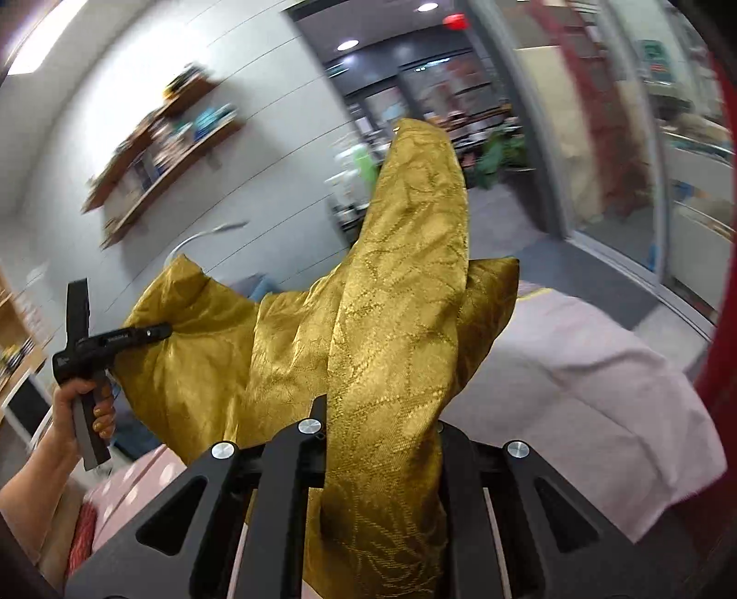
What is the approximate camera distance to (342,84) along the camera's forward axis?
138.89 inches

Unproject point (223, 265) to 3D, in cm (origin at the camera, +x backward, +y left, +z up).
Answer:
(-154.1, 86.3, 20.1)

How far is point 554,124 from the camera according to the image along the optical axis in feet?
3.896

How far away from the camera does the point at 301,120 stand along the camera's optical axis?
1211 mm

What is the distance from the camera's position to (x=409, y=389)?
0.075 m

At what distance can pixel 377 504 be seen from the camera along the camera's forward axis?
61 millimetres

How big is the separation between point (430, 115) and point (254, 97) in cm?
356.5

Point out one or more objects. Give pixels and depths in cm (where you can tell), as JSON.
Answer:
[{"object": "garment", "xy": [406, 300]}, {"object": "wall shelf", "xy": [161, 152], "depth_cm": 106.4}]

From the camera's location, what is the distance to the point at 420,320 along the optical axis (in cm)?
8.5

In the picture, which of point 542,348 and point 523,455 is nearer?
point 523,455

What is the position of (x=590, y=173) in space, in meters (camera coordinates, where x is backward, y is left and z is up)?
(-1.333, -1.514, 0.852)

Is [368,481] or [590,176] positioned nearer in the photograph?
[368,481]

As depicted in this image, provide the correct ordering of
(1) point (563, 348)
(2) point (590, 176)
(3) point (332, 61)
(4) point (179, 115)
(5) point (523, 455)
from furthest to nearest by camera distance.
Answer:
(3) point (332, 61) → (2) point (590, 176) → (4) point (179, 115) → (1) point (563, 348) → (5) point (523, 455)

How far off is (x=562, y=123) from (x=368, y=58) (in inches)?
145.40

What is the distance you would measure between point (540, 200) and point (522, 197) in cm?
36.3

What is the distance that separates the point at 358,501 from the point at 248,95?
1656 mm

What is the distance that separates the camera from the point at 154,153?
1.080 metres

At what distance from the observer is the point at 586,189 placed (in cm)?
138.6
